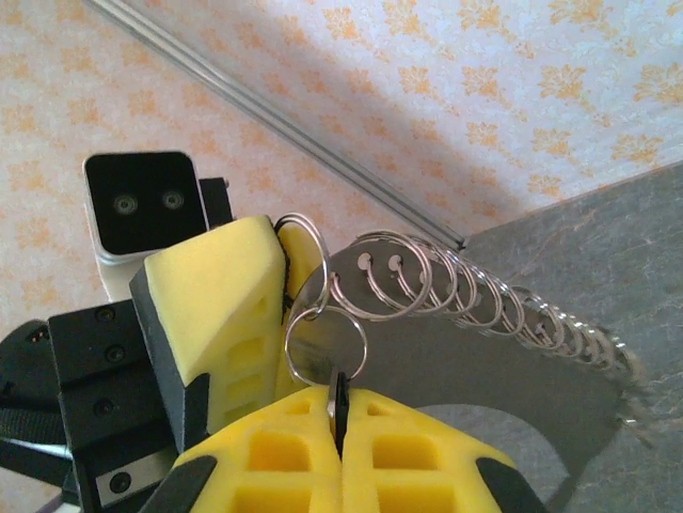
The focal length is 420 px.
**Question:** Compute the depth of pixel (54, 210) in camera coordinates. A rough figure will do.
**Answer:** 674 mm

**Question:** Could you estimate how far the key at (342, 390) is from the camera? A rough figure will do.
**Answer:** 88 mm

**Question:** Let me know the depth of the grey table at (608, 246). A rough figure will do.
**Answer:** 493 mm

**Question:** What's the z-distance of pixel (629, 343) from the camera? A rough figure will do.
**Answer:** 399 mm

